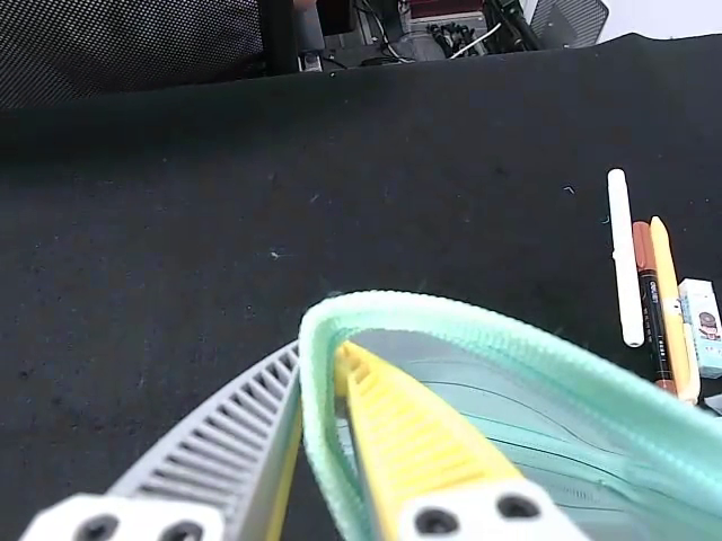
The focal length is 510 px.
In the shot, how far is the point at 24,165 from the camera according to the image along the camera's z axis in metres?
0.310

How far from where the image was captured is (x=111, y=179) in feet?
0.991

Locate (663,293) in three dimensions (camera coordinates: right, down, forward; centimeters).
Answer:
(16.1, 1.5, 26.3)

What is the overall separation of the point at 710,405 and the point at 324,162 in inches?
9.09

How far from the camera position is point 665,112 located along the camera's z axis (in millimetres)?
304

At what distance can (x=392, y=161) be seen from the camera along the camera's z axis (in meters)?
0.298

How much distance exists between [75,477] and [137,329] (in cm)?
7.4

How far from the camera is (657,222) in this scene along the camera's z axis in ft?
0.913

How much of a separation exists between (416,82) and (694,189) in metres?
0.169

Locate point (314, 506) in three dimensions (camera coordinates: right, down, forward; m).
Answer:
(-0.016, 0.111, 0.235)

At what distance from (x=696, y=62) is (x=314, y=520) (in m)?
0.342

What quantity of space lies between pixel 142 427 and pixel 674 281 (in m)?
0.277

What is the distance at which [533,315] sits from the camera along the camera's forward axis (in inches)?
10.35

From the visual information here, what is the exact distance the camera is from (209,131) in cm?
31.2

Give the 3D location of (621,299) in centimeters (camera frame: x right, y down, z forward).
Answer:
(14.0, 1.8, 26.6)

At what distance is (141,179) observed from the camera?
301 mm

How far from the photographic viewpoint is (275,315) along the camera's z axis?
26.8 centimetres

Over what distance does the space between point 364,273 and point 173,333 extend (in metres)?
0.105
